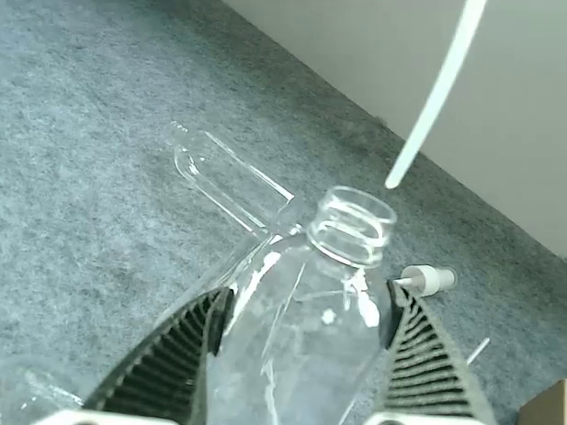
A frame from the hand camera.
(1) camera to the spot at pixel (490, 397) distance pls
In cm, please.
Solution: 26.1
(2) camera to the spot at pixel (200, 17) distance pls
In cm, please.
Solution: 54.2
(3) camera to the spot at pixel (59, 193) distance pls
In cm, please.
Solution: 26.0
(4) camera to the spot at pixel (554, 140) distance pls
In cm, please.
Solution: 39.2
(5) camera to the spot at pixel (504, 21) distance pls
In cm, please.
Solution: 39.1
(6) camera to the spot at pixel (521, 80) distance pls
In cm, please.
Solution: 39.6
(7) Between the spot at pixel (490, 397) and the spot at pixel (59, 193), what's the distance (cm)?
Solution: 30.0
